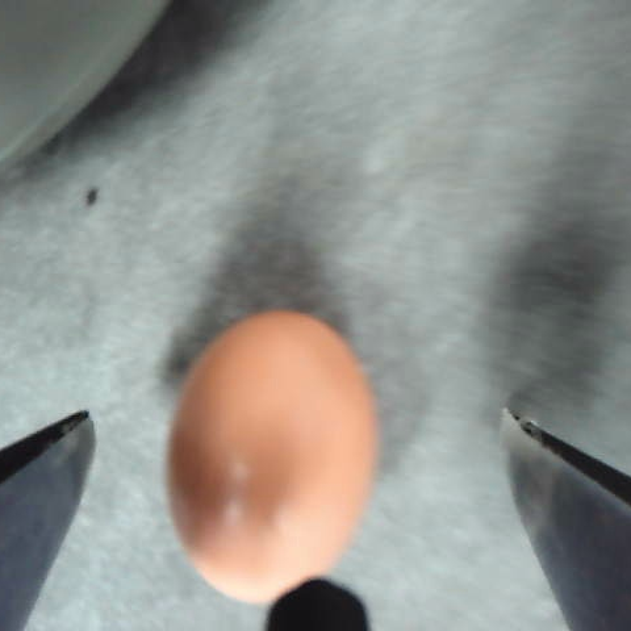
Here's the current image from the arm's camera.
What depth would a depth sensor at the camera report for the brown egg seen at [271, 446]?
Roughly 11.1 cm.
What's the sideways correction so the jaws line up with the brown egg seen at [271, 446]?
Left by 0.7 cm.
